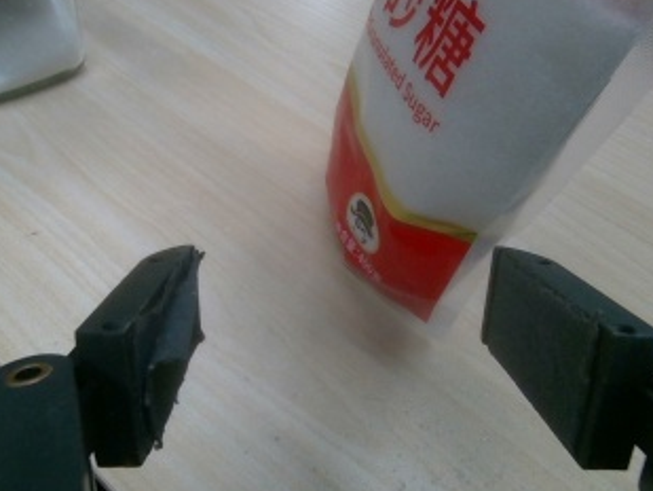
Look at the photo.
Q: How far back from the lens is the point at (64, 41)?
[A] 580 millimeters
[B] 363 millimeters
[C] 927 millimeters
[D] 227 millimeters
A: [D]
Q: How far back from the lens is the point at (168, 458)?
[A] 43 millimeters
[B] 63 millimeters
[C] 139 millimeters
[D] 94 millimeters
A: [C]
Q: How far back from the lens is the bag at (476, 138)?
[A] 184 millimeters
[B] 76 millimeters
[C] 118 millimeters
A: [C]
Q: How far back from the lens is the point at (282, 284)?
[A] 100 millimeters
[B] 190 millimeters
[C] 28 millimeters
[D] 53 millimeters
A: [B]
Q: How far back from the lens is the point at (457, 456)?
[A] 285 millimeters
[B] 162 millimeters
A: [B]
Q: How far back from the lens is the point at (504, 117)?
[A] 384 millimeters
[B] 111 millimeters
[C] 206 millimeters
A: [B]
